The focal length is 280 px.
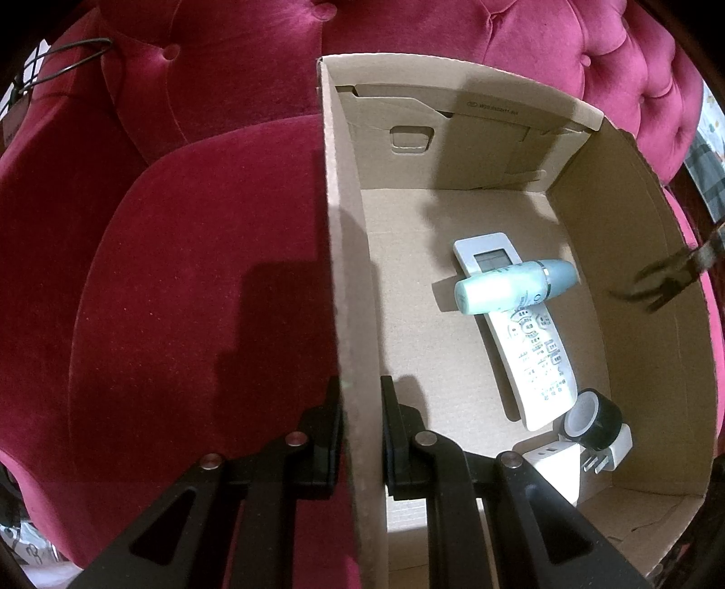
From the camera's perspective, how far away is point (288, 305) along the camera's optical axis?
18.0 cm

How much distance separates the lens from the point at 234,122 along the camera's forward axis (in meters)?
0.261

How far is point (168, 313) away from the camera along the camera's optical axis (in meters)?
0.181

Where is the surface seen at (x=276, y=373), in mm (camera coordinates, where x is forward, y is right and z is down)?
(165, -49, 37)

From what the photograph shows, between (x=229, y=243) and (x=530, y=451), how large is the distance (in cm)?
26.6

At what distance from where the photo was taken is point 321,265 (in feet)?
0.625

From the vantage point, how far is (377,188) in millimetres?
206

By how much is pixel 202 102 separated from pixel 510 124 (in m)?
0.326

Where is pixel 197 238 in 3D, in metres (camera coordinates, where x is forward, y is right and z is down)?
(0.204, -0.134, -0.063)

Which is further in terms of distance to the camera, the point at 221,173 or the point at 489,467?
the point at 221,173

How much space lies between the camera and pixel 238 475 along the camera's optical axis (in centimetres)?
6.6

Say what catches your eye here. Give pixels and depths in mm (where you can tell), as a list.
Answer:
- white plug adapter (558,462): 120 mm
- black tape roll (594,419)
- white remote (539,349): 144 mm
- open cardboard box (630,254)
- pale teal bottle (503,288): 135 mm

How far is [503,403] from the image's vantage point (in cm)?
15.6

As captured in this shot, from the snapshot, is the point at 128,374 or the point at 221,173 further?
the point at 221,173

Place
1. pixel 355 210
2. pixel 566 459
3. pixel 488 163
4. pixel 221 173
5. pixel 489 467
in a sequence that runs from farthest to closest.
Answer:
1. pixel 221 173
2. pixel 488 163
3. pixel 566 459
4. pixel 355 210
5. pixel 489 467

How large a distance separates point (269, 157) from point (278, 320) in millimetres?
174

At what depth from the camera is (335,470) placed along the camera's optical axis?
0.229ft

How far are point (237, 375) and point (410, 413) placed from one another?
119 millimetres
